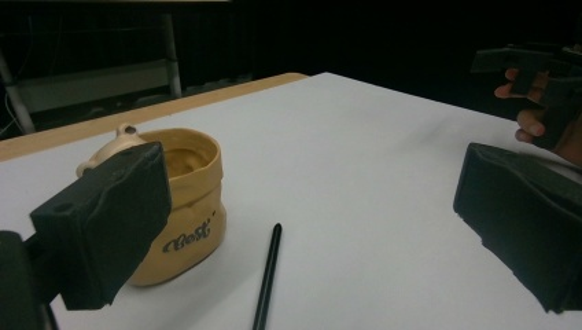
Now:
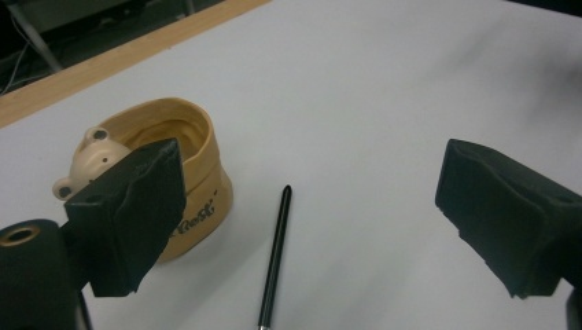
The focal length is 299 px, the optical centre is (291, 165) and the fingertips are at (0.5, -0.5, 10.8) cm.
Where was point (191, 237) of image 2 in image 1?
[185, 257]
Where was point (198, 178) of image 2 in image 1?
[202, 190]
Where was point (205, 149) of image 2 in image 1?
[209, 167]
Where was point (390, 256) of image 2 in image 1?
[379, 286]
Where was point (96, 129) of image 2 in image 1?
[128, 125]
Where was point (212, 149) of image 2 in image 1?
[216, 169]
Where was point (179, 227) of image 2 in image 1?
[174, 241]
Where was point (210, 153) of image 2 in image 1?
[215, 172]
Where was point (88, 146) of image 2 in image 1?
[118, 137]
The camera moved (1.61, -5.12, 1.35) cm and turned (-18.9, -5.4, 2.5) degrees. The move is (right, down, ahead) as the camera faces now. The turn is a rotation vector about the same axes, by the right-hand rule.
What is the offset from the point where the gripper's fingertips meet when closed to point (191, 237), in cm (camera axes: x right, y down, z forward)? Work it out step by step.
In image 1: (185, 257)
Lens distortion: small
With the camera's turn undone = (185, 257) rotated by (18.9, 5.4, -2.5) degrees = (222, 158)
Parallax in y = 158 - 237 = -79 px
Pixels from centre = 158 - 165 = -7 px
Depth = (focal length * move down - pixels from centre * move ahead) / parallax = (299 * (-5.12) - (-7) * 1.35) / (-79) = (-1530.88 - (-9.45)) / (-79) = -1521.43 / (-79) = 19.3 cm
Right of the camera = (x - centre x) * depth / focal length = (191 - 291) * 19.3 / 299 = -6.5 cm
Down from the camera = (y - centre y) * depth / focal length = (237 - 165) * 19.3 / 299 = 4.6 cm
From the fingertips = (right, down, depth) - fingertips = (-6.5, 4.6, 19.3) - (0.5, -0.5, 10.8) = (-7.0, 5.1, 8.5) cm
Would the fingertips close on that exact spot? no
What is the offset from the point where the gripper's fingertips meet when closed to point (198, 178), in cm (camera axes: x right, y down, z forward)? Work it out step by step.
In image 1: (202, 190)
Lens distortion: small
With the camera's turn undone = (202, 190) rotated by (18.9, 5.4, -2.5) degrees = (229, 94)
Parallax in y = 94 - 178 = -84 px
Pixels from centre = 94 - 165 = -71 px
Depth = (focal length * move down - pixels from centre * move ahead) / parallax = (299 * (-5.12) - (-71) * 1.35) / (-84) = (-1530.88 - (-95.85)) / (-84) = -1435.03 / (-84) = 17.1 cm
Right of the camera = (x - centre x) * depth / focal length = (198 - 291) * 17.1 / 299 = -5.3 cm
Down from the camera = (y - centre y) * depth / focal length = (178 - 165) * 17.1 / 299 = 0.7 cm
From the fingertips = (right, down, depth) - fingertips = (-5.3, 0.7, 17.1) - (0.5, -0.5, 10.8) = (-5.8, 1.2, 6.3) cm
Would the fingertips close on that exact spot? no
